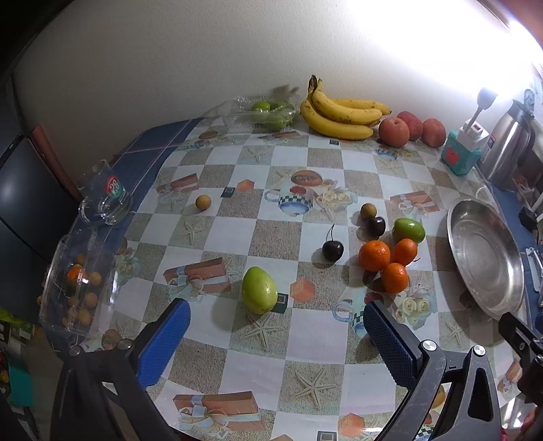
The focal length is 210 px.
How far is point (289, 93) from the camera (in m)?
0.464
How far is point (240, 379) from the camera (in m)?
0.194
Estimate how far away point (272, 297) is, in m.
0.217
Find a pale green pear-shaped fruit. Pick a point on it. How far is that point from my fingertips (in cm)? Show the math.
Where the fingertips would meet: at (274, 293), depth ≈ 13.1 cm
Pale green pear-shaped fruit: at (259, 290), depth ≈ 21.6 cm
Forward = object depth - fingertip depth = 21.6 - 13.1 = 8.5 cm
Right of the fingertips ≈ -1.7 cm
Down from the fingertips ≈ 2.0 cm
Distance = √(forward² + right² + down²) = √(8.5² + (-1.7)² + 2.0²) = 8.9 cm
